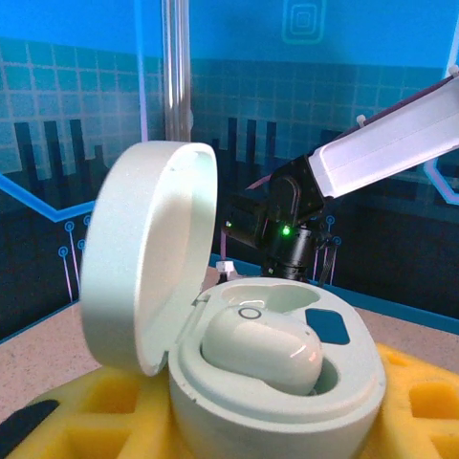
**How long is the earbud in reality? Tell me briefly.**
Roughly 23 millimetres at its longest.

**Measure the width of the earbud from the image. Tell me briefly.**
13 millimetres or so.

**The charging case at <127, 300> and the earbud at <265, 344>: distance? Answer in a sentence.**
It comes to 25 millimetres.

